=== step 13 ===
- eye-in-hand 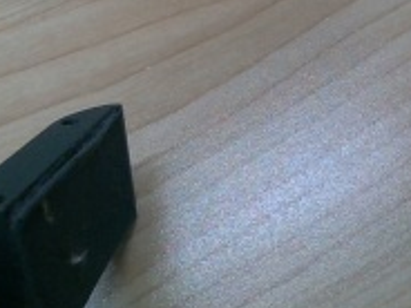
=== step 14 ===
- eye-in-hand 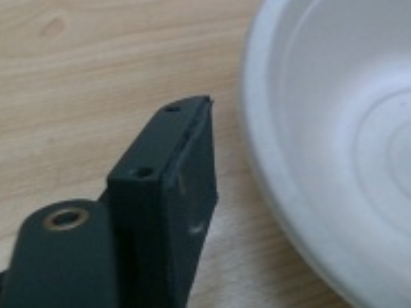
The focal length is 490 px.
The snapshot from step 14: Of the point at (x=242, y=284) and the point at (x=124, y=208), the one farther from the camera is the point at (x=242, y=284).
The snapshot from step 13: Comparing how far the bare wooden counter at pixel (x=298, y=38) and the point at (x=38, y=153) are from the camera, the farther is the bare wooden counter at pixel (x=298, y=38).
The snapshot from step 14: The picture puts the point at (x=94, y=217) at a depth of 3.0 in.
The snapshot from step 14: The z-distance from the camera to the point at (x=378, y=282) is 3.7 in.
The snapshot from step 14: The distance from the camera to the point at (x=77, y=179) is 6.1 in.
